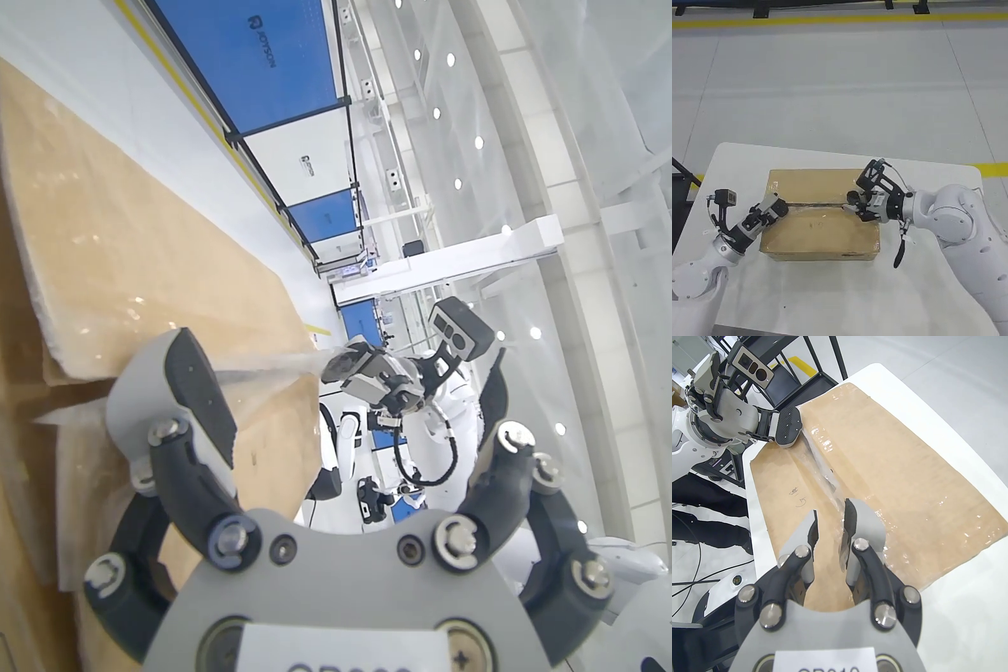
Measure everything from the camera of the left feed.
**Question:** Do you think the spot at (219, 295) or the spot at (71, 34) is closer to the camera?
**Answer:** the spot at (219, 295)

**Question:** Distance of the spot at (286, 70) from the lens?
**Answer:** 84.4in

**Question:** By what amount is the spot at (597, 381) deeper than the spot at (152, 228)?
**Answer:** 226.9in

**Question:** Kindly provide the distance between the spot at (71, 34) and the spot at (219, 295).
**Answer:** 70.0in

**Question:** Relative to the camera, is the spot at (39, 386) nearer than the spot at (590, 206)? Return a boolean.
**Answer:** true

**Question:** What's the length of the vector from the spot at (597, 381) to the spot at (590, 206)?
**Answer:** 145.2in

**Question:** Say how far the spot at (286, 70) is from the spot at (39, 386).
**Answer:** 112.1in

